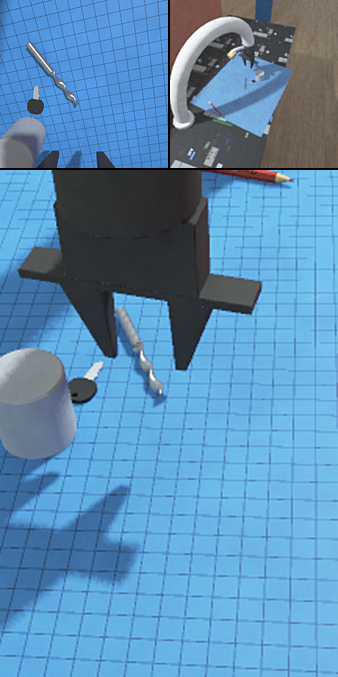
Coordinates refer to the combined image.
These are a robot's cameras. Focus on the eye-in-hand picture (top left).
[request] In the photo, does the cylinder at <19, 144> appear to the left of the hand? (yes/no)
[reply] yes
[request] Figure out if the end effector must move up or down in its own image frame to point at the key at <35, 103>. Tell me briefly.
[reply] Up, in the camera frame.
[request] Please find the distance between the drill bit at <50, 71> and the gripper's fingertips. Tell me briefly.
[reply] 9.6 centimeters from the fingertips.
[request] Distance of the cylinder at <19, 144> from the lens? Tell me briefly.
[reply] Approximately 16.6 centimeters.
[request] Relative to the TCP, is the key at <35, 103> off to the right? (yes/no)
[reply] no
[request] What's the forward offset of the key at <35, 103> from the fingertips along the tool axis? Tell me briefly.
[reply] 5.9 centimeters ahead.
